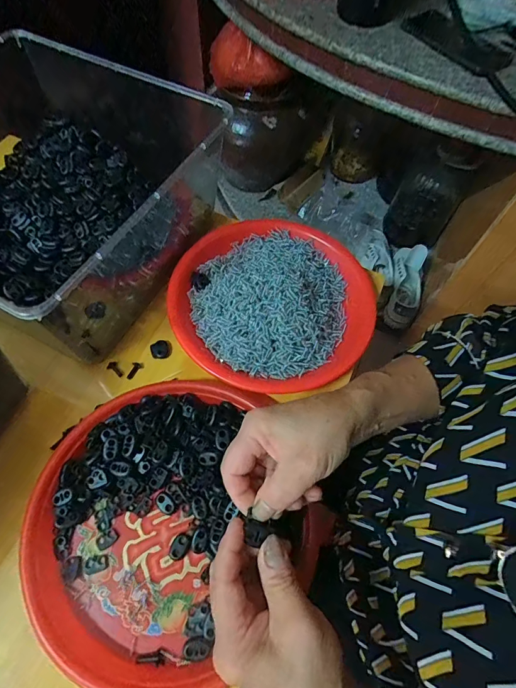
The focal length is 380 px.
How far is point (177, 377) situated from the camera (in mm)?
405

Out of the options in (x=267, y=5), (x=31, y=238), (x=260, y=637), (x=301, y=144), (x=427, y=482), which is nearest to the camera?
(x=260, y=637)

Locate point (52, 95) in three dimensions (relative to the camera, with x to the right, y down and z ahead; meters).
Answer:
(-0.254, -0.308, 0.468)

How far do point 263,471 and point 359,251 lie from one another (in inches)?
34.07

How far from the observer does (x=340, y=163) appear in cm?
120.2

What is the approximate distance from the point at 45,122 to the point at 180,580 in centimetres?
55.5

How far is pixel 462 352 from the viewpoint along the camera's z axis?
0.345 meters

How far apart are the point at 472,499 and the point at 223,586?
0.537 feet

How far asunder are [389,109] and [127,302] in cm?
51.3

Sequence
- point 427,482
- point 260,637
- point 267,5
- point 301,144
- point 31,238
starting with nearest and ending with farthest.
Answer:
point 260,637 < point 427,482 < point 31,238 < point 267,5 < point 301,144

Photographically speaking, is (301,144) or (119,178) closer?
(119,178)

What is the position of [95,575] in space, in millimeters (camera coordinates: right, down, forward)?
(-135, 192, 315)

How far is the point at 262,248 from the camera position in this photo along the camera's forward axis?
0.467m

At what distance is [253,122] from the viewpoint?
92.5cm

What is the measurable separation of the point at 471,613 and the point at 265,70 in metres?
0.935

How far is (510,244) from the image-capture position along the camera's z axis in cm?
70.3

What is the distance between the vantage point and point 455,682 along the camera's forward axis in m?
0.193

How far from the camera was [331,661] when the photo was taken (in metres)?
0.222

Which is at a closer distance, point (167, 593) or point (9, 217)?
point (167, 593)

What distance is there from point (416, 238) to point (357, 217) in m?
0.221

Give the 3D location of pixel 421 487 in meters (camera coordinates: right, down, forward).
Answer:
(0.111, 0.097, 0.256)

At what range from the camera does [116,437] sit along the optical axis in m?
0.341

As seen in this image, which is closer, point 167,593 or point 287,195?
point 167,593
